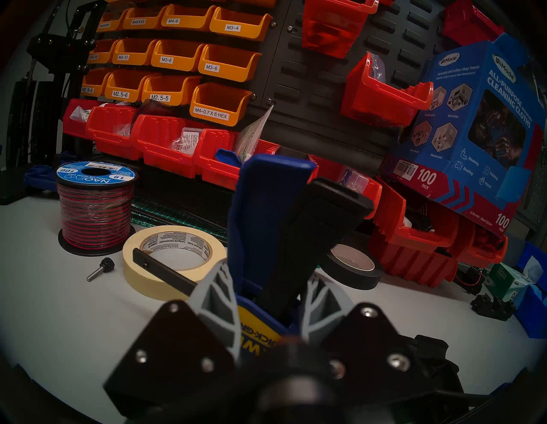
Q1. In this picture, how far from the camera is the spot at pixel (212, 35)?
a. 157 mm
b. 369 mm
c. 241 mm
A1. b

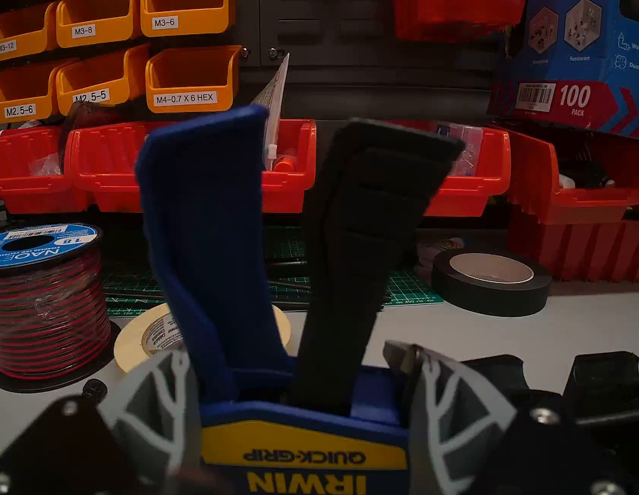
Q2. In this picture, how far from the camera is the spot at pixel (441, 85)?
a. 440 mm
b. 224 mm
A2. a

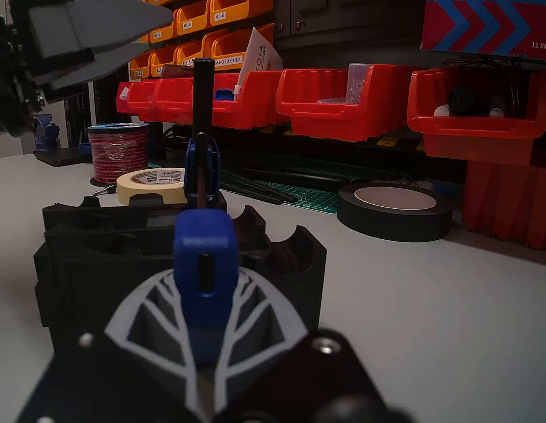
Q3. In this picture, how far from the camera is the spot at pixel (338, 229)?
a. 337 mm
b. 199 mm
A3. a

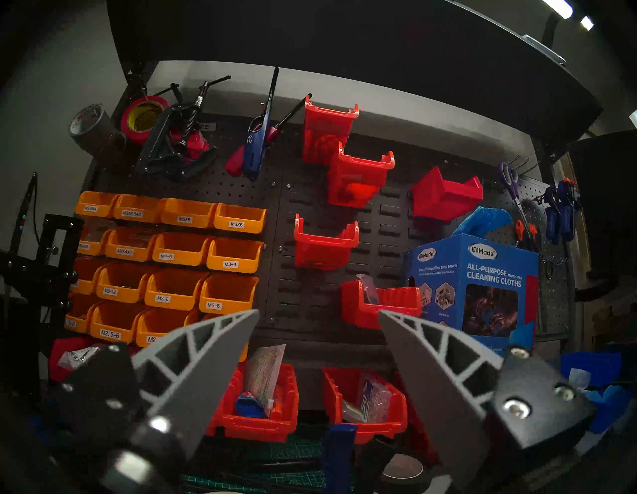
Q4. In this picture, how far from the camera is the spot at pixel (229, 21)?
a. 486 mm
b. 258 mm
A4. a

